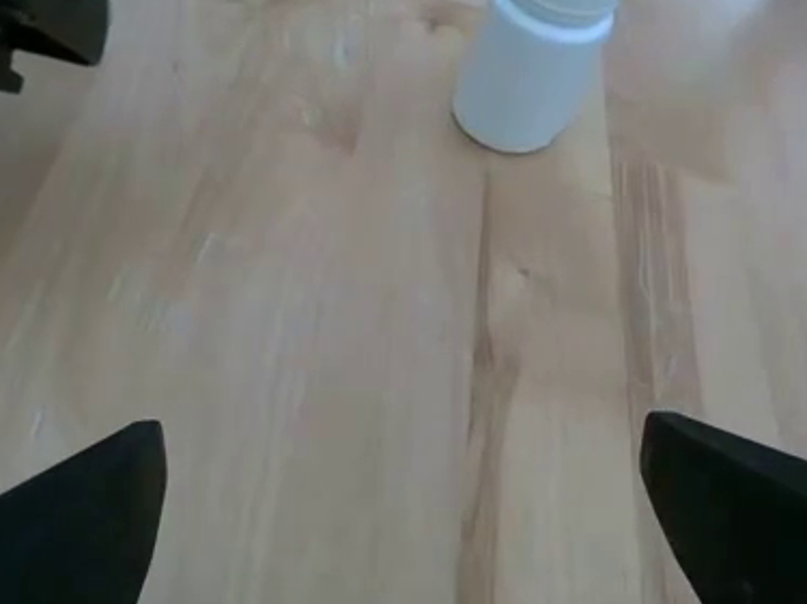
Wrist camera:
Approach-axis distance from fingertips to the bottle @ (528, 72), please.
Approximately 5.6 inches.
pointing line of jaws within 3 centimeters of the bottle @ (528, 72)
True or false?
False
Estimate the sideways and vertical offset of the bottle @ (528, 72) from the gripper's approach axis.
2.0 inches right, 2.1 inches up.
